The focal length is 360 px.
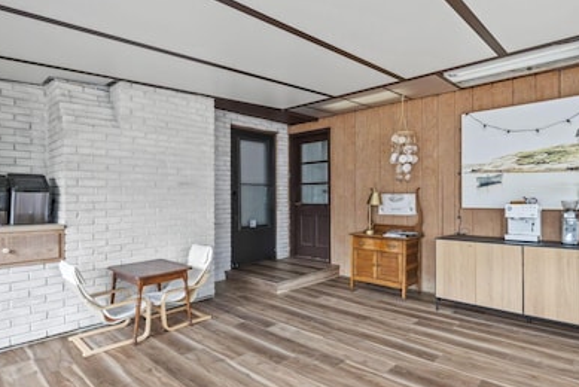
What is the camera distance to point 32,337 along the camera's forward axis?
12.2ft

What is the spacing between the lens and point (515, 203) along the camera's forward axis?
347 centimetres

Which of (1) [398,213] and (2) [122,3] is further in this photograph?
(1) [398,213]

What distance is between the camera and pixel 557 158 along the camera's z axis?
133 inches

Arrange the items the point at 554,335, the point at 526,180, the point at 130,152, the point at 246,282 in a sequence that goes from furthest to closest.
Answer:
the point at 246,282, the point at 130,152, the point at 526,180, the point at 554,335

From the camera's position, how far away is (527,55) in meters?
3.06

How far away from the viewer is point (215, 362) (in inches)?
117

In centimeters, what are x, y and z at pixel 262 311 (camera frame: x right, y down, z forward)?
(-26, 135, 410)

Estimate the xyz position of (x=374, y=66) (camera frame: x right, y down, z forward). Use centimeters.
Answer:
(89, -128, 351)

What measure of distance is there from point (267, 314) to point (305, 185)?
2.85 meters

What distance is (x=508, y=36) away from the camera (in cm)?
269

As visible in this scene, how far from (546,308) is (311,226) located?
377 cm

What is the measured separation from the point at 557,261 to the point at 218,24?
3.57 metres

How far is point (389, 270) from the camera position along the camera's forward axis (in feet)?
14.7

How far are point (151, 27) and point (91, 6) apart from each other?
0.39m

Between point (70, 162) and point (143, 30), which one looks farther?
point (70, 162)

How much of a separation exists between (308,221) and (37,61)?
412 centimetres

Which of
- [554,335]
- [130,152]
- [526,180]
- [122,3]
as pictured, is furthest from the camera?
[130,152]

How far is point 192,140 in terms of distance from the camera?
4782mm

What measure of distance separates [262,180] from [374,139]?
2.10 metres

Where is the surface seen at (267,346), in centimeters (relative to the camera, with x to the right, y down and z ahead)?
(-17, 136, 320)

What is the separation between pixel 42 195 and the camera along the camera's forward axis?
3.92 meters

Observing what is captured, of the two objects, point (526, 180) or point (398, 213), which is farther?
point (398, 213)
